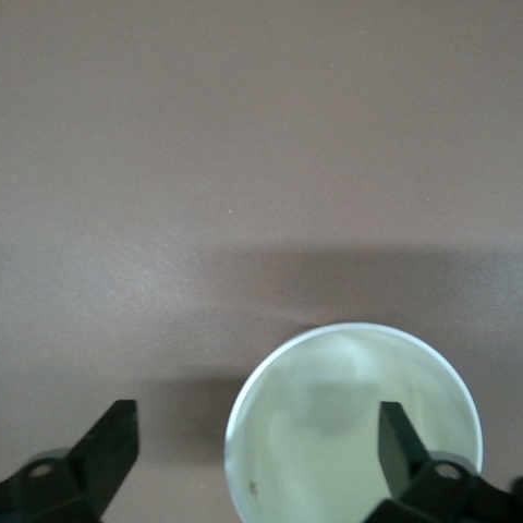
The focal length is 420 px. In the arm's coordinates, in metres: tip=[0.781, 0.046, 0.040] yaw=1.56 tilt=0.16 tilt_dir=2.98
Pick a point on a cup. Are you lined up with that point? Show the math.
Cup: pixel (301, 433)
Where the gripper would land: (261, 404)
Error right in the picture: about 0.018 m
Error up in the picture: about -0.015 m
Picture right, in the arm's axes = (cos(yaw), sin(yaw)) = (cos(1.56), sin(1.56)) = (0.011, 1.000)
Picture up, in the arm's axes = (-sin(yaw), cos(yaw)) = (-1.000, 0.011)
Move = error right * picture right + error up * picture up = 0.018 * (0.011, 1.000) + (-0.015) * (-1.000, 0.011) = (0.015, 0.018) m
New position = tip + move = (0.781, 0.046) + (0.015, 0.018) = (0.796, 0.064) m
Length of the move = sqrt(0.015^2 + 0.018^2) = 0.023 m
Lined up (within 0.02 m)? 0.023 >= 0.02, so no
